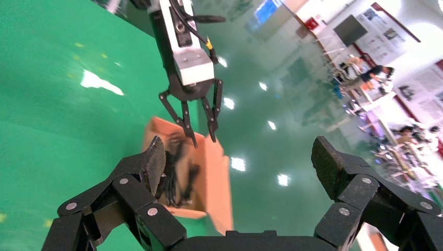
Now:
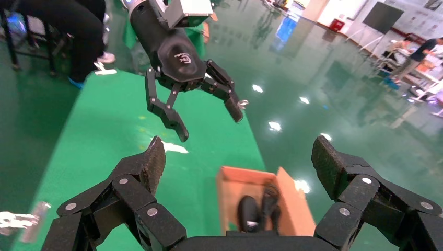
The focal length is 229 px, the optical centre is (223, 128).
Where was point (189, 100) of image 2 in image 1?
[140, 45]
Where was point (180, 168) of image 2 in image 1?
[110, 108]
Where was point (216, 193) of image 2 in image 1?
[142, 141]
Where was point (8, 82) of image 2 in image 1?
out of view
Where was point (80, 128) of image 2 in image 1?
out of view
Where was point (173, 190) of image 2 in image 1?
[95, 127]
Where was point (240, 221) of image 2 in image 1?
hidden
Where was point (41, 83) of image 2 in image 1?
out of view
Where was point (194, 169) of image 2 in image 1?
[125, 113]
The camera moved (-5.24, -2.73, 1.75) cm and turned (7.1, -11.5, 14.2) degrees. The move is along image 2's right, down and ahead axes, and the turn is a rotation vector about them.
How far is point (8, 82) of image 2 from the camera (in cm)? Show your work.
In image 1: out of view, so can't triangulate
Depth ≈ 168.6 cm
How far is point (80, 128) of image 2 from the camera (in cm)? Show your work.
In image 1: out of view, so can't triangulate
Depth ≈ 62.4 cm
